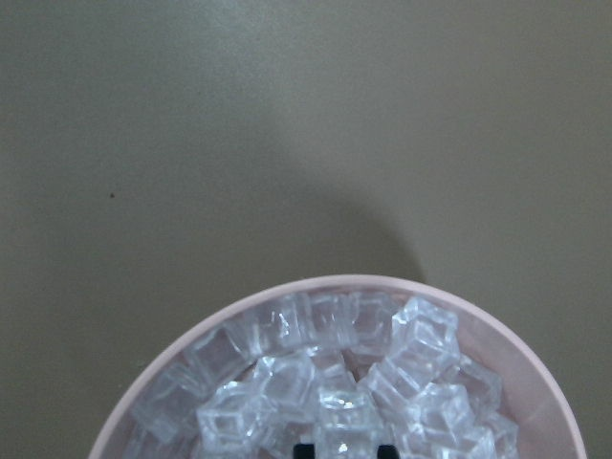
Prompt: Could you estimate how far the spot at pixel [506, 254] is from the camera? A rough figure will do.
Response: Approximately 27 cm.

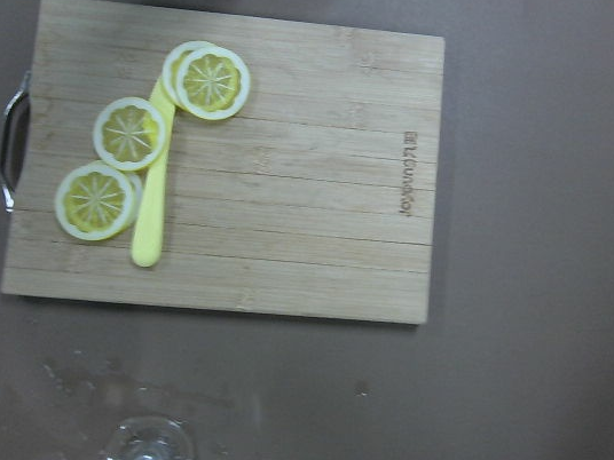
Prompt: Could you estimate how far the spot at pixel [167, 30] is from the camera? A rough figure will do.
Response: Approximately 43 cm.

